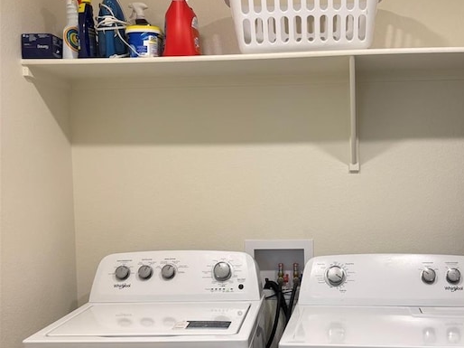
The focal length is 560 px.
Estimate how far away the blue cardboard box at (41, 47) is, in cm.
188.7
